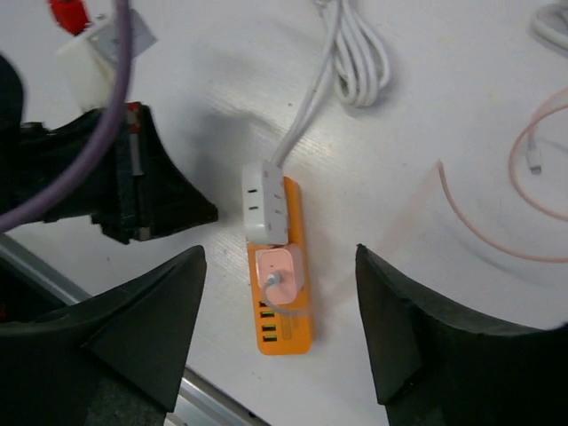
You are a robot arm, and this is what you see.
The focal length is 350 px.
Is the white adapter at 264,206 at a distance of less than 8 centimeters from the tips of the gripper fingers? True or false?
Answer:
False.
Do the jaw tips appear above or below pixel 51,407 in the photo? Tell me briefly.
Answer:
The jaw tips appear above pixel 51,407 in the photo.
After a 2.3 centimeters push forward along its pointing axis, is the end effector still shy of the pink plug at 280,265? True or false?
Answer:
True.
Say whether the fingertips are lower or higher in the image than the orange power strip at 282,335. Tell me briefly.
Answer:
The fingertips are higher in the image.
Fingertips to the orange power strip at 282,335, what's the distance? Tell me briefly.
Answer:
Estimated at 18.1 centimeters.
